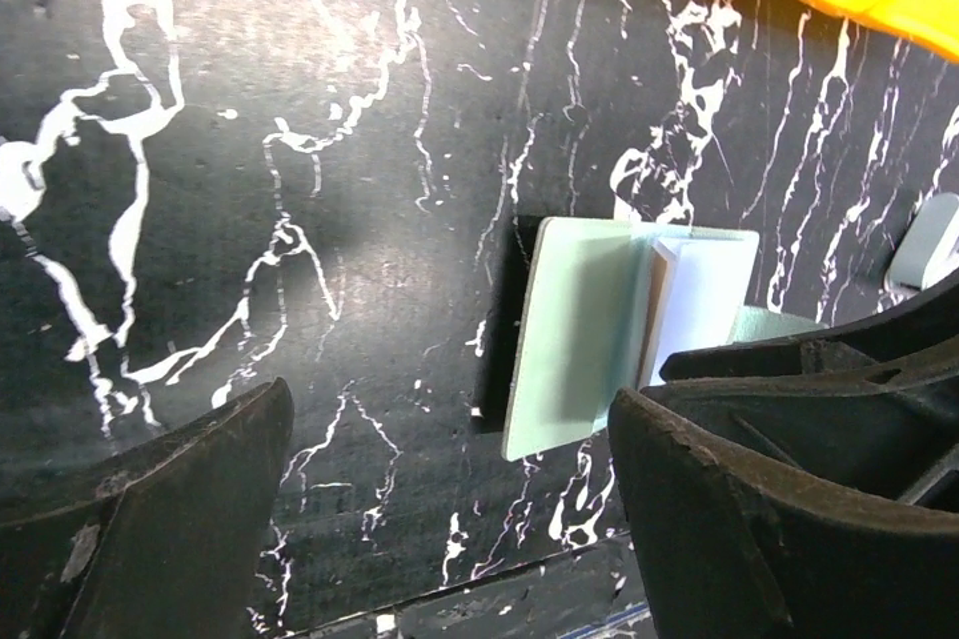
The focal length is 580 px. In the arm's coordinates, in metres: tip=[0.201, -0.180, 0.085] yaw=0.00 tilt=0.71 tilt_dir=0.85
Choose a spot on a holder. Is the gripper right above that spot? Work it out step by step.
Holder: at (573, 340)
Spot straight below the gripper: (349, 312)
Error right in the picture ≈ 0.094 m
Error up in the picture ≈ -0.025 m
Picture right, in the arm's axes = (cos(yaw), sin(yaw)) = (cos(0.00), sin(0.00)) = (1.000, 0.000)
Picture up, in the arm's axes = (-sin(yaw), cos(yaw)) = (0.000, 1.000)
Move = error right × picture right + error up × picture up = 0.094 × (1.000, 0.000) + (-0.025) × (0.000, 1.000) = (0.094, -0.025) m
New position = tip + move = (0.201, -0.180) + (0.094, -0.025) = (0.295, -0.205) m
Length of the move = √(0.094² + (-0.025)²) = 0.097 m
Lined up (within 0.02 m)? 0.097 ≥ 0.02, so no
